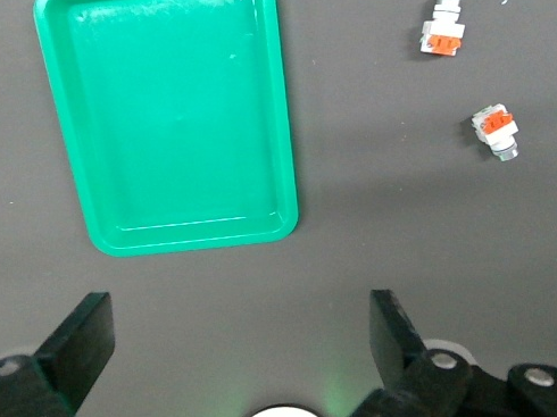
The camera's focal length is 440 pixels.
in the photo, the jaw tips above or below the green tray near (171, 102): below
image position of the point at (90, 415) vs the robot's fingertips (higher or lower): lower
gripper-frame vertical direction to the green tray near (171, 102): up
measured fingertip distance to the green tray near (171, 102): 402 mm
